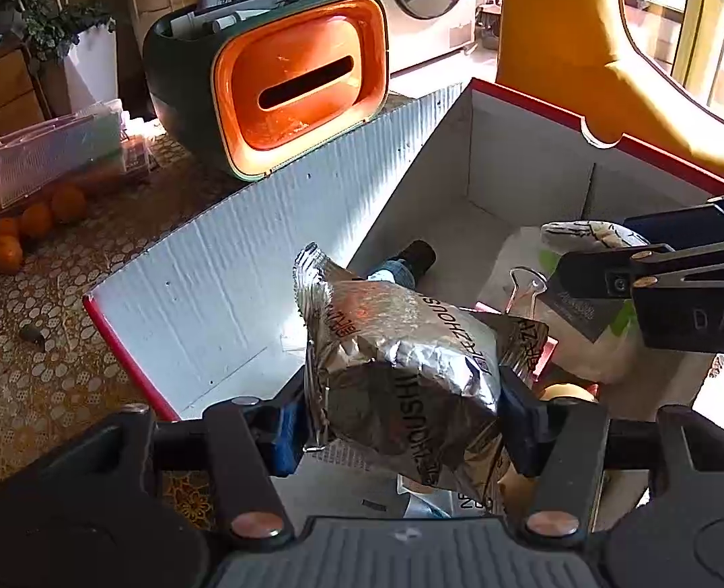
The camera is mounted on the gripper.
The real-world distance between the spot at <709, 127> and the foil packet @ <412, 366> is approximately 650 mm.
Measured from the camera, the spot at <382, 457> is 128 mm away.
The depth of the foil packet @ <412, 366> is 119 mm.
